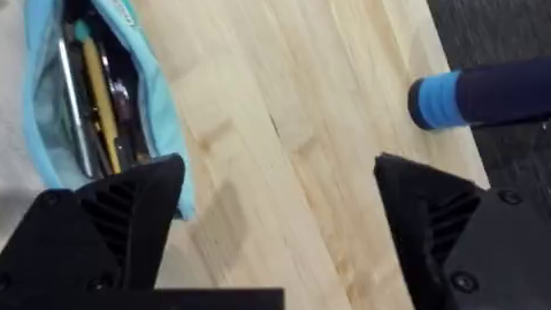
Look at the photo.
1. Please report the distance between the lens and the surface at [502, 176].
Somewhere near 209.2 centimeters.
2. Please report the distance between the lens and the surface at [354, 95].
Somewhere near 52.7 centimeters.
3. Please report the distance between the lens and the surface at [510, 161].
Somewhere near 213.0 centimeters.
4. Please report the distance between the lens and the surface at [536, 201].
Somewhere near 223.8 centimeters.
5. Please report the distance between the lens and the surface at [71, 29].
Somewhere near 33.5 centimeters.
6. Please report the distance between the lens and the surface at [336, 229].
Somewhere near 50.6 centimeters.
